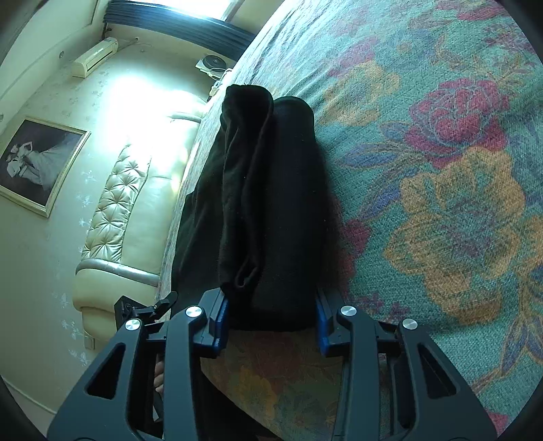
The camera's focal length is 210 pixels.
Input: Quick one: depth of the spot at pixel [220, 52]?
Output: The spot at pixel [220, 52] sits about 2129 millimetres away.
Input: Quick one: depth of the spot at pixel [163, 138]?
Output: The spot at pixel [163, 138] sits about 1347 millimetres away.
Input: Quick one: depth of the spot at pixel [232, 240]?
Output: The spot at pixel [232, 240] sits about 111 millimetres away.
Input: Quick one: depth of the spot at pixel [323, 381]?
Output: The spot at pixel [323, 381] sits about 98 millimetres away.
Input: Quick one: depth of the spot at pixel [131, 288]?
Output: The spot at pixel [131, 288] sits about 899 millimetres away.
